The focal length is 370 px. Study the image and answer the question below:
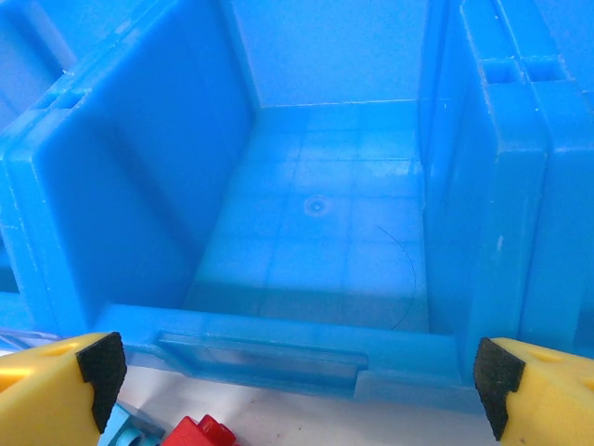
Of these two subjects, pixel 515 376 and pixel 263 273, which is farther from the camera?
pixel 263 273

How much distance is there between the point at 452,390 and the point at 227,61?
0.754 feet

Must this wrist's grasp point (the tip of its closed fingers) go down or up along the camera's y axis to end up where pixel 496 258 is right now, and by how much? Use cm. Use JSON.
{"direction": "up", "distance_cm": 2.5}

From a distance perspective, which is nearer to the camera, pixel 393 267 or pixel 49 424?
pixel 49 424

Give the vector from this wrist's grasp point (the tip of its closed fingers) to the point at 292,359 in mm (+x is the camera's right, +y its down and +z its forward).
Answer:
(-2, 11, 26)

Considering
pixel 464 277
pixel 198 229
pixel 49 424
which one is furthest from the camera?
pixel 198 229

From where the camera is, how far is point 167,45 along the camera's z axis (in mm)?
179

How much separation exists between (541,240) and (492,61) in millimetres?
54

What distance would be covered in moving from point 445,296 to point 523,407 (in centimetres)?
5.8

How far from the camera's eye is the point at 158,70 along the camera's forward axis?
0.17m

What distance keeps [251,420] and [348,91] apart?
230mm

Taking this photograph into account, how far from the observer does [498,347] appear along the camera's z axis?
8.4 centimetres

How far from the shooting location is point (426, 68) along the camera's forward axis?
231 millimetres

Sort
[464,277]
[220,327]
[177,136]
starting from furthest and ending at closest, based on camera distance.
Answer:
[177,136] > [220,327] > [464,277]

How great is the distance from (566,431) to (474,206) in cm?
5.4

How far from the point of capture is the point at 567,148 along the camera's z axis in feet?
0.26

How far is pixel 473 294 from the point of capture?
0.10 meters

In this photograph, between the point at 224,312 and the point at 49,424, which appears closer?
the point at 49,424

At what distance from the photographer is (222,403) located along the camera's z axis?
0.16 meters

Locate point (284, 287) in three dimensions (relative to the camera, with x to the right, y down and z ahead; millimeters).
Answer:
(-6, 34, 195)

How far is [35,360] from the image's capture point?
0.07 m

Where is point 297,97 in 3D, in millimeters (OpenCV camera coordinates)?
(2, -100, 290)

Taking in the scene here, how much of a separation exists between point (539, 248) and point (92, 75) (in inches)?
6.46

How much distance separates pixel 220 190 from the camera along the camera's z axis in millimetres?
237

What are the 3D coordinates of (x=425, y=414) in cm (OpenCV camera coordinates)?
(5.3, 7.8, 14.7)

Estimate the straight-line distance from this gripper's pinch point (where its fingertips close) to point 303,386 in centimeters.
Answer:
5.3

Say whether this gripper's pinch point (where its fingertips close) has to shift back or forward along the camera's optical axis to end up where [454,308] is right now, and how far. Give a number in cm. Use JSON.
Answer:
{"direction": "forward", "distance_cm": 2.4}
